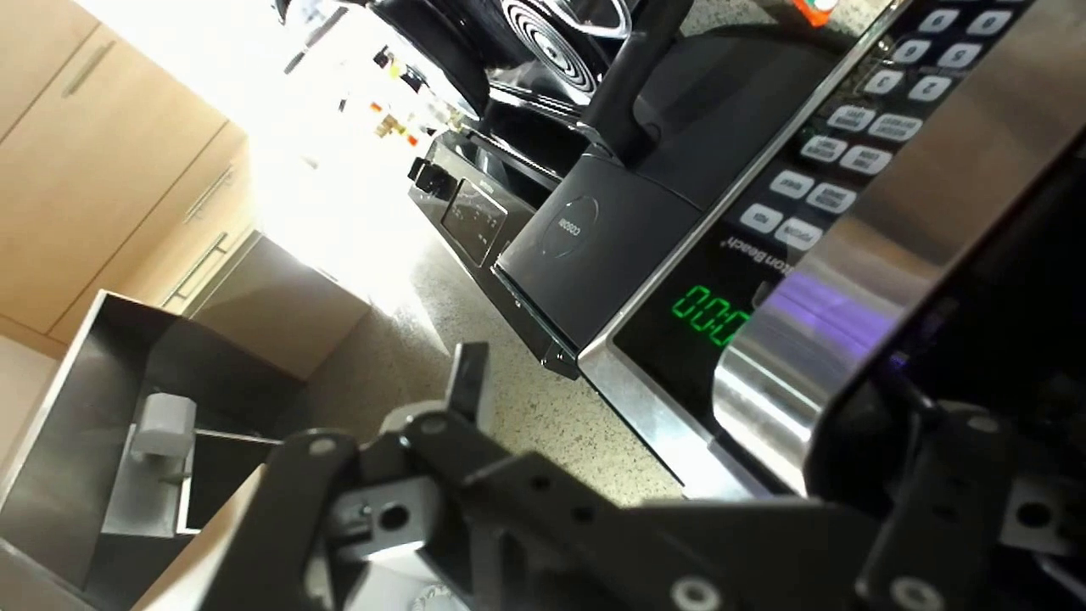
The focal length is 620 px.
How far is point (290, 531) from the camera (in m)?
0.088
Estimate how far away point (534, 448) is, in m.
0.783
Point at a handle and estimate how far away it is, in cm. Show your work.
Position in the image: (103, 49)
Endpoints: (64, 98), (110, 41)
Size in pixels = sqrt((110 - 64)^2 + (98 - 41)^2) = 73 px
Physical size: about 23.6 cm
Depth = focal length * physical size / size in pixels = 620 * 23.6 / 73 = 200.4 cm
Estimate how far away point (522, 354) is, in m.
0.898
